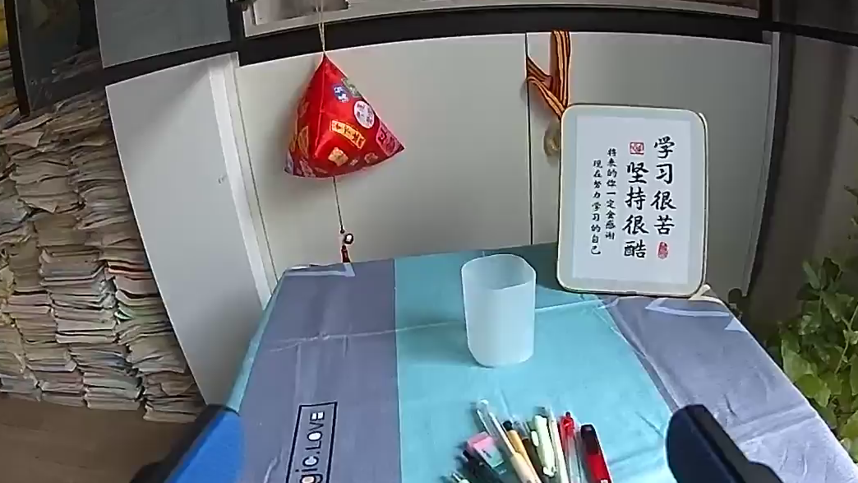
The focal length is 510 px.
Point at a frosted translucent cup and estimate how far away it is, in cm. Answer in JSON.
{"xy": [511, 335], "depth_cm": 49.8}
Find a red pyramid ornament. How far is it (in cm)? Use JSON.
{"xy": [338, 134], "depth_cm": 72.7}
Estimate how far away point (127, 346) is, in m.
1.07
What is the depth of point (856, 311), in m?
0.57
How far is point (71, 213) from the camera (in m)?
0.91
